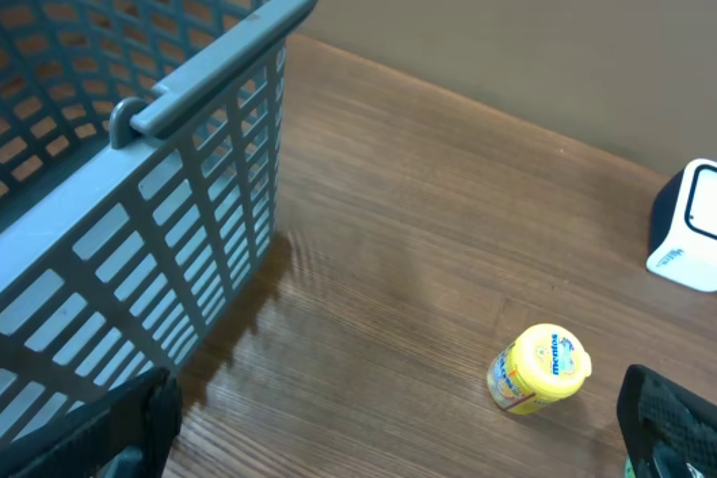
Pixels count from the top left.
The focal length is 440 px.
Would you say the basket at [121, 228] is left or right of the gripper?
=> Left
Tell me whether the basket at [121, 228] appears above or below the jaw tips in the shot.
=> Above
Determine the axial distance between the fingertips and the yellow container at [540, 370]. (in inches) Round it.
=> 7 inches
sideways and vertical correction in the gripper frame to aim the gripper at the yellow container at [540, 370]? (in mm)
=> Right by 105 millimetres, then down by 163 millimetres
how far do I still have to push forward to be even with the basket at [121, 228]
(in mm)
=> 104 millimetres
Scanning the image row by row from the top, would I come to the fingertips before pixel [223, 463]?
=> Yes
